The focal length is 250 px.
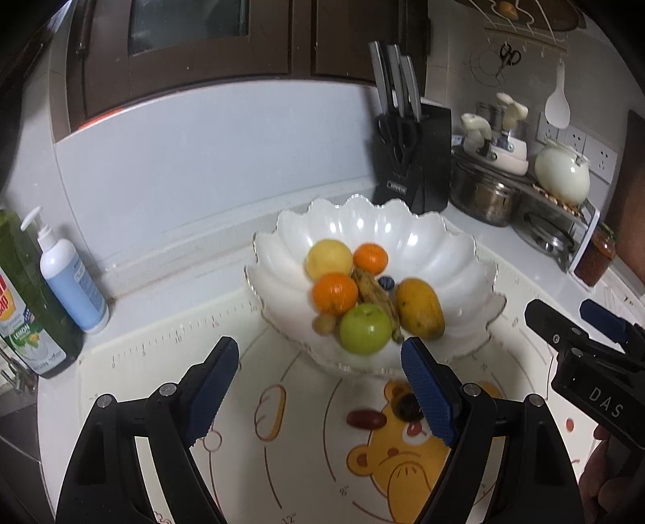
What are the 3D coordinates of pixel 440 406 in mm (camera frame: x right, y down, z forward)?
(41, 45, 69)

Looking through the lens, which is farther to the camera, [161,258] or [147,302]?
[161,258]

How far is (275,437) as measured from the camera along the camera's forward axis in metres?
0.17

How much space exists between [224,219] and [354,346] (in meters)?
0.27

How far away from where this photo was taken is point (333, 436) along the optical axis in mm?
177

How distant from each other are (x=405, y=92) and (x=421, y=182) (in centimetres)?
16.0

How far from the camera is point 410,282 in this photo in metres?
0.26

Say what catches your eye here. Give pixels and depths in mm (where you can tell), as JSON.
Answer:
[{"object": "yellow fruit", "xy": [329, 258], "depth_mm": 271}, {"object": "black knife block", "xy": [415, 157], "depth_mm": 357}, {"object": "browned banana", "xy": [373, 292], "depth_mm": 260}, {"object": "pump bottle", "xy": [71, 278]}, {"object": "white kettle", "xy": [562, 169]}, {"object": "white scalloped bowl", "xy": [456, 258], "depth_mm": 301}]

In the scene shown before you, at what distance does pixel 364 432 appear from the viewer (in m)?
0.18

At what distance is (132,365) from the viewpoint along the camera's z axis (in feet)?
0.69

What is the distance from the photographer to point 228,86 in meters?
0.24

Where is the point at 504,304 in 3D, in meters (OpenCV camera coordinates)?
(0.180, 0.029, 0.191)

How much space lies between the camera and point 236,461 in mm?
154

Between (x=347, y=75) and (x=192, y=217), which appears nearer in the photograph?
(x=192, y=217)

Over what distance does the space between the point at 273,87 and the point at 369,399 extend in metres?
0.40

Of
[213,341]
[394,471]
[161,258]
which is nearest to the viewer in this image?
[394,471]

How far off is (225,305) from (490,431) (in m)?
0.29

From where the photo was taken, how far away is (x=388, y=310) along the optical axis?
24.5cm
